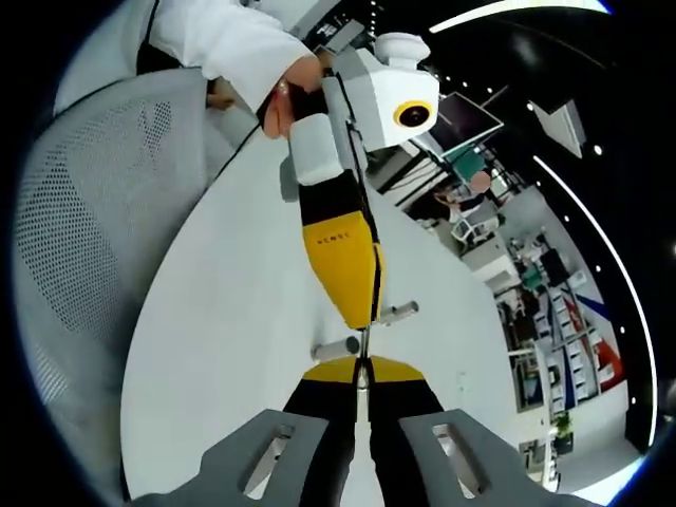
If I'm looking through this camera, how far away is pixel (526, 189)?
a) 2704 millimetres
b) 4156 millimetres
b) 4156 millimetres
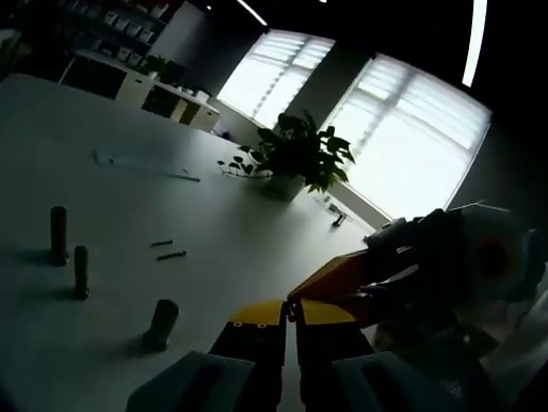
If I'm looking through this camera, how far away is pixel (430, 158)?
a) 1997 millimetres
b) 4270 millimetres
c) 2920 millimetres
a) 1997 millimetres
